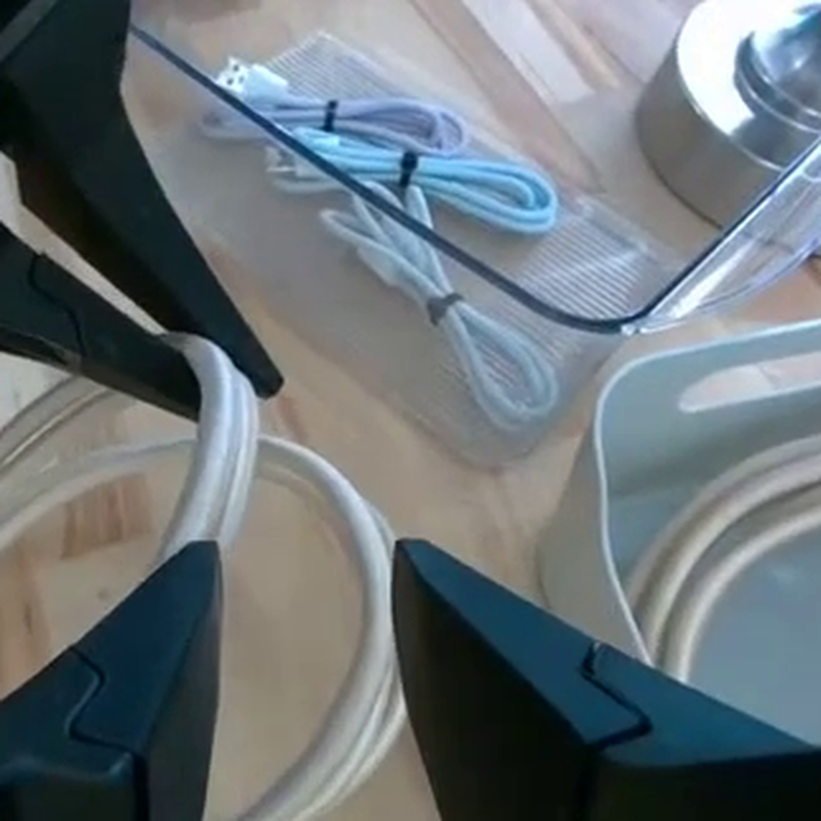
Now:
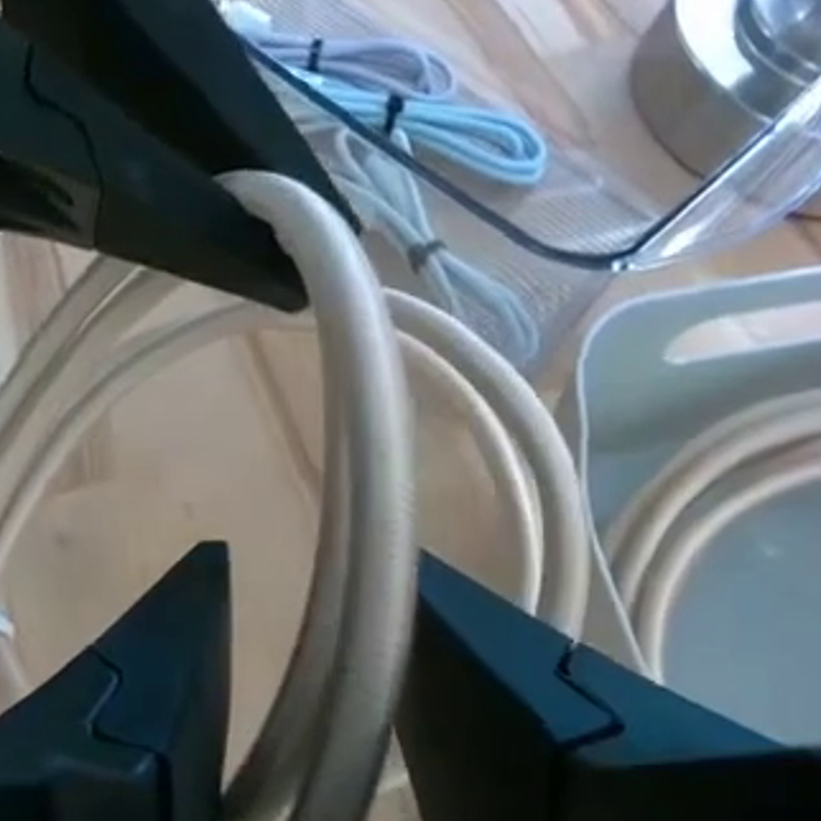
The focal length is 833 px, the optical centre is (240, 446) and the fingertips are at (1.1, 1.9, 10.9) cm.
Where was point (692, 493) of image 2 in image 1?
[711, 537]
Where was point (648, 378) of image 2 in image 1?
[666, 426]
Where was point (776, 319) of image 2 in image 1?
[787, 365]
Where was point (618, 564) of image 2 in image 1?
[641, 607]
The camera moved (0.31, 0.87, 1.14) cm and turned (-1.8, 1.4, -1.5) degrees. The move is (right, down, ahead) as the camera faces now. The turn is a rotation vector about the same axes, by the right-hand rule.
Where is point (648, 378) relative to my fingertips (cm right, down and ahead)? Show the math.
Match in image 1: (666, 426)
Lens distortion: small
With the camera's turn undone = (666, 426) rotated by (1.8, -1.4, 1.5) degrees = (642, 411)
Shift in y = 411 - 378 = 33 px
Pixels from centre = 411 - 446 = -35 px
Depth = (focal length * move down - pixels from centre * move ahead) / shift = (833 * 0.87 - (-35) * 1.14) / 33 = (724.71 - (-39.9)) / 33 = 764.61 / 33 = 23.2 cm
Right of the camera = (x - centre x) * depth / focal length = (648 - 240) * 23.2 / 833 = 11.4 cm
Down from the camera = (y - centre y) * depth / focal length = (378 - 446) * 23.2 / 833 = -1.9 cm
From the fingertips = (right, down, depth) - fingertips = (11.4, -1.9, 23.2) - (1.1, 1.9, 10.9) = (10.3, -3.8, 12.3) cm
Between the fingers? no
